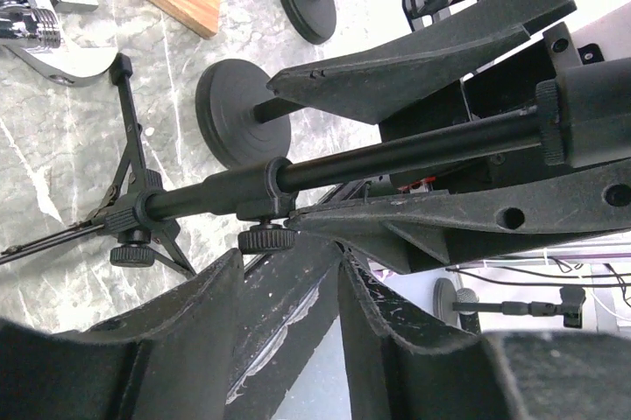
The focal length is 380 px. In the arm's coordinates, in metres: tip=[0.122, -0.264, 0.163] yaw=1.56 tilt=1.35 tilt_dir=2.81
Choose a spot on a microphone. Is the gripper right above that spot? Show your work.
Microphone: pixel (620, 109)
Spot straight below the gripper: (97, 280)
Offset right in the image ≈ 0.000 m
Offset up in the image ≈ 0.028 m
Image right, in the arm's axes = (cos(yaw), sin(yaw)) = (cos(1.56), sin(1.56)) = (0.011, 1.000)
Image up, in the arm's axes = (-sin(yaw), cos(yaw)) = (-1.000, 0.011)
Move = offset right × image right + offset up × image up = 0.000 × (0.011, 1.000) + 0.028 × (-1.000, 0.011) = (-0.028, 0.000) m
New position = tip + move = (0.122, -0.264) + (-0.028, 0.000) = (0.094, -0.264) m
Distance to move = √((-0.028)² + 0.000²) = 0.028 m
Lined up (within 0.02 m)? 0.028 ≥ 0.02, so no
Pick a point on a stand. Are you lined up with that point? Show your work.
Stand: pixel (209, 193)
Spot straight below the gripper: (97, 280)
Offset right in the image ≈ -0.018 m (measured parallel to the ground, though from here the point appears right of the landing spot)
Offset up in the image ≈ 0.027 m
Image right, in the arm's axes = (cos(yaw), sin(yaw)) = (cos(1.56), sin(1.56)) = (0.011, 1.000)
Image up, in the arm's axes = (-sin(yaw), cos(yaw)) = (-1.000, 0.011)
Move = offset right × image right + offset up × image up = -0.018 × (0.011, 1.000) + 0.027 × (-1.000, 0.011) = (-0.027, -0.018) m
New position = tip + move = (0.122, -0.264) + (-0.027, -0.018) = (0.095, -0.282) m
Distance to move = √((-0.027)² + (-0.018)²) = 0.032 m
Lined up (within 0.02 m)? 0.032 ≥ 0.02, so no
